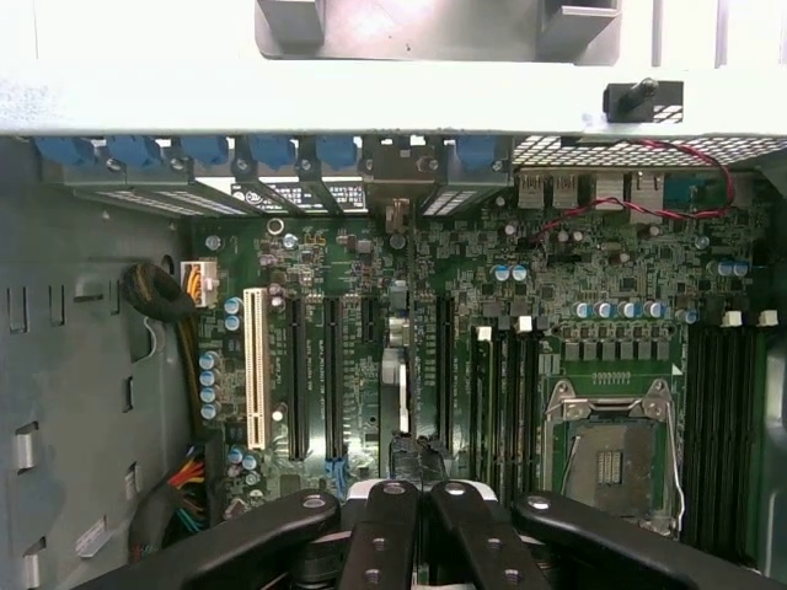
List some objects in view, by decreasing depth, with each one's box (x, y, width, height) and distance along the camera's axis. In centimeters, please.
green motherboard: [192, 193, 578, 342], 27.1 cm
black memory slot: [287, 299, 22, 162], 26.8 cm
blue capacitor: [733, 261, 17, 17], 26.6 cm
black memory slot: [435, 297, 20, 158], 26.5 cm
blue capacitor: [227, 447, 16, 18], 26.3 cm
black memory slot: [323, 297, 21, 161], 26.3 cm
blue capacitor: [199, 387, 17, 16], 26.0 cm
blue capacitor: [199, 371, 17, 16], 26.0 cm
blue capacitor: [199, 352, 20, 19], 26.0 cm
blue capacitor: [224, 315, 17, 17], 25.8 cm
blue capacitor: [224, 297, 18, 18], 25.8 cm
white PCI slot: [243, 288, 26, 162], 25.3 cm
blue plastic clip: [316, 135, 42, 35], 14.4 cm
blue plastic clip: [456, 135, 41, 36], 14.4 cm
blue plastic clip: [248, 135, 47, 35], 14.3 cm
blue plastic clip: [181, 135, 48, 31], 14.2 cm
blue plastic clip: [34, 138, 62, 29], 14.2 cm
blue plastic clip: [107, 135, 54, 33], 14.1 cm

